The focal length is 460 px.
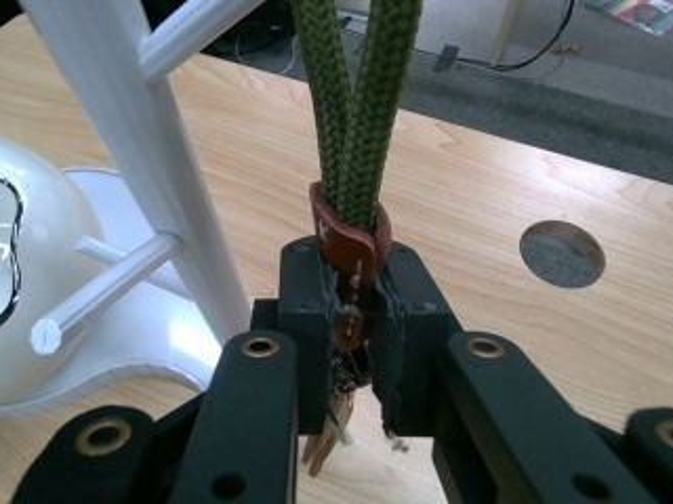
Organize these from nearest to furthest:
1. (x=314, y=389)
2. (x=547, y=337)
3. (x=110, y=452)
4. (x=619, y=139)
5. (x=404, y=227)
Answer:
(x=110, y=452) → (x=314, y=389) → (x=547, y=337) → (x=404, y=227) → (x=619, y=139)

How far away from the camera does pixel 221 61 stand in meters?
0.399

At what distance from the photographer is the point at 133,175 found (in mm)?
114

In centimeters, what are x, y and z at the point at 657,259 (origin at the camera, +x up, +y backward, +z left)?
(-0.4, -28.7, -19.4)

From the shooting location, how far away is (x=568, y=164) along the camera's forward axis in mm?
329

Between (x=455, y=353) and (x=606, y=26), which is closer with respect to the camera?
(x=455, y=353)

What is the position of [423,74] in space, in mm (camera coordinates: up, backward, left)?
(539, -1402, -263)

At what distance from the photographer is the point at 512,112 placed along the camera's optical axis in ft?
4.288

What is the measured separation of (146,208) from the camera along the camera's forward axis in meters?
0.124

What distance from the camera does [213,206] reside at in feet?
0.456

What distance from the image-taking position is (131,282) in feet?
0.360

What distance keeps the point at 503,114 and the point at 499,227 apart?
1.129 m

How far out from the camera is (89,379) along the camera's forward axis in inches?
9.19

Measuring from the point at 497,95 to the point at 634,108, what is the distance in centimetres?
36.3

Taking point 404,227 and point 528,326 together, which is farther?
point 404,227

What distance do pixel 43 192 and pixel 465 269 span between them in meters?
0.229

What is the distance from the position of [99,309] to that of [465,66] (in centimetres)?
150.8
